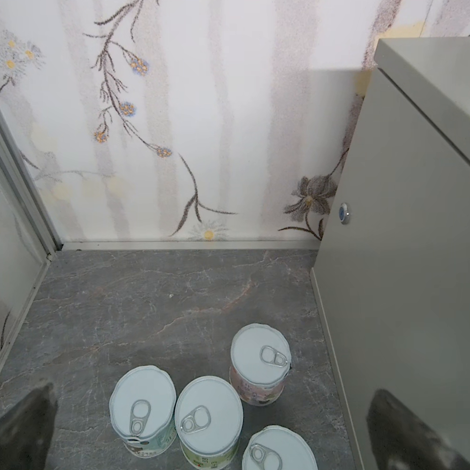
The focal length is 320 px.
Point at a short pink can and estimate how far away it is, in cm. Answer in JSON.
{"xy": [260, 350], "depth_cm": 39.5}
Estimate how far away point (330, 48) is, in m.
0.423
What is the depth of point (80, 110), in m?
0.470
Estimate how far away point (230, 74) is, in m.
0.442
